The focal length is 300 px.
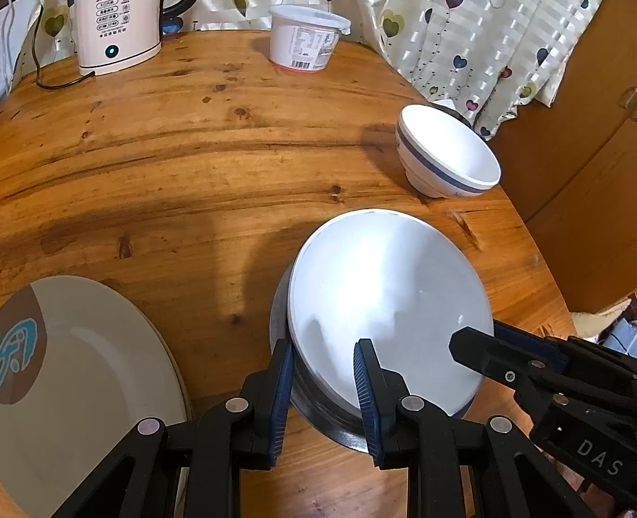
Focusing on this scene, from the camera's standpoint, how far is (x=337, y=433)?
0.367 feet

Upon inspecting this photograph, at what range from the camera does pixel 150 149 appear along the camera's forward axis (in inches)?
8.75

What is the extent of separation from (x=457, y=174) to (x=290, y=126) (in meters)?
0.172

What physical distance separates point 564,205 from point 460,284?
0.899 metres

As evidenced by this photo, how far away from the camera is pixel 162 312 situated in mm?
159

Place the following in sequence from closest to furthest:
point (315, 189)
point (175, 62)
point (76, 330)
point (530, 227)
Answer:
point (76, 330)
point (315, 189)
point (175, 62)
point (530, 227)

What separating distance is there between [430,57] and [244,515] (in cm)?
99.2

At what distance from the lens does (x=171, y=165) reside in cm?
21.8

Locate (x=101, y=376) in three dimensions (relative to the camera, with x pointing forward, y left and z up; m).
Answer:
(0.110, 0.111, -0.058)

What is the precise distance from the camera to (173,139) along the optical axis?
23.4cm

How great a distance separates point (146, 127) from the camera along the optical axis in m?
0.236

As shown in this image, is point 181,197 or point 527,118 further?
point 527,118

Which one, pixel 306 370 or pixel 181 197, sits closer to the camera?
pixel 306 370

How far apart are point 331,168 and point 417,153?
3.14 inches

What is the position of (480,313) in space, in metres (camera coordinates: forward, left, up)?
(0.147, -0.092, -0.030)

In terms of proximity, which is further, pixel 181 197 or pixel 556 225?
pixel 556 225

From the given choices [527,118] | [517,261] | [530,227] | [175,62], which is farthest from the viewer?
[530,227]

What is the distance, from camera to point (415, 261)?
16.9 centimetres

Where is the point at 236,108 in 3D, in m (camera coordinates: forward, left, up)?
(0.278, 0.088, 0.162)

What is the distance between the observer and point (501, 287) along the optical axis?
24.4cm

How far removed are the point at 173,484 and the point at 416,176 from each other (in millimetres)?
266

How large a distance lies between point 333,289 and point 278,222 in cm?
8.7

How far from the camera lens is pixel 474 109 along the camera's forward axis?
30.96 inches
